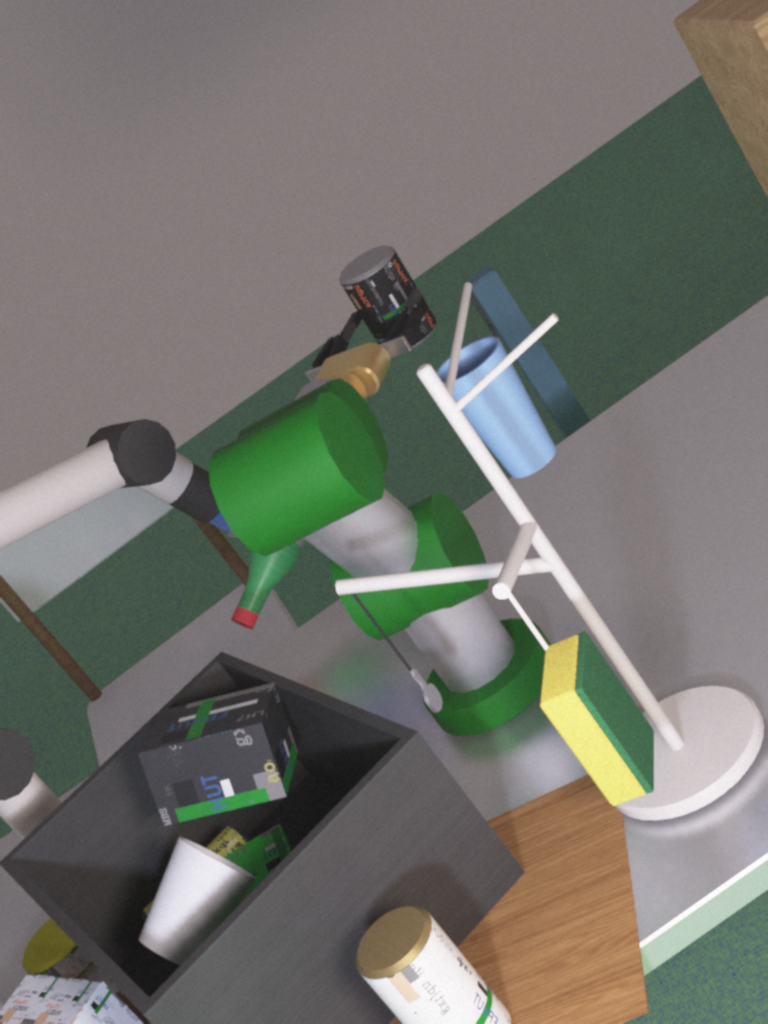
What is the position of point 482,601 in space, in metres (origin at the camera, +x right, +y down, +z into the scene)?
(0.097, 0.088, 1.509)

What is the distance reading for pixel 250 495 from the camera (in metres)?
1.319

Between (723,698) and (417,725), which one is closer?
(723,698)

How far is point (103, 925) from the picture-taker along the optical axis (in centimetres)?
152.8

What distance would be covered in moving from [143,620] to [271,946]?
3.443 m

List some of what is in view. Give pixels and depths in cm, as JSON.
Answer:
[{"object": "cup", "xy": [501, 409], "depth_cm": 130.1}, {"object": "key", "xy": [428, 692], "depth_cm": 130.0}]

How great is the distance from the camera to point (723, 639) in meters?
1.402

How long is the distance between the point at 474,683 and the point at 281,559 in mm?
451

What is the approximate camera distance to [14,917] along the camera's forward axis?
1.763m

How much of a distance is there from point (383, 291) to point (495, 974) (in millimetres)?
823

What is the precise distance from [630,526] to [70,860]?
681 millimetres

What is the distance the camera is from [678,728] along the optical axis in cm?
130.7

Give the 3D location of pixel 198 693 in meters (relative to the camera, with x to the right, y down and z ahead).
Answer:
(-0.189, 0.185, 1.558)

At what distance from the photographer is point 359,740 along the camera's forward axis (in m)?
1.351

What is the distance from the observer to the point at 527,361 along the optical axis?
7.975ft

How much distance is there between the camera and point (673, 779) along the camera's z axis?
1257 mm

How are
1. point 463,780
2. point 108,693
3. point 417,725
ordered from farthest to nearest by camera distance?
point 108,693
point 417,725
point 463,780

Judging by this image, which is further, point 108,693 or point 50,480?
point 108,693
